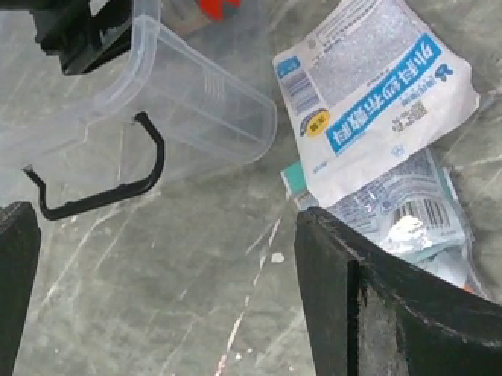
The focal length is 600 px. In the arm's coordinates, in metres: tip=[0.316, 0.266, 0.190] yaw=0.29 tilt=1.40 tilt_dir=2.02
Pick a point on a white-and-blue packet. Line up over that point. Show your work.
White-and-blue packet: at (378, 87)
Where the gripper would land: (457, 309)
Offset right in the picture ≈ -0.011 m
Offset up in the picture ≈ 0.110 m
Picture right, in the arm's axes = (cos(yaw), sin(yaw)) = (cos(0.29), sin(0.29)) = (0.958, 0.286)
Picture up, in the arm's axes = (-sin(yaw), cos(yaw)) = (-0.286, 0.958)
Move = offset right * picture right + offset up * picture up = -0.011 * (0.958, 0.286) + 0.110 * (-0.286, 0.958) = (-0.042, 0.102) m
New position = tip + move = (0.316, 0.266) + (-0.042, 0.102) = (0.274, 0.368) m
Length of the move = sqrt((-0.042)^2 + 0.102^2) = 0.110 m
Lined up to begin with (within 0.02 m)? 0.110 >= 0.02, so no
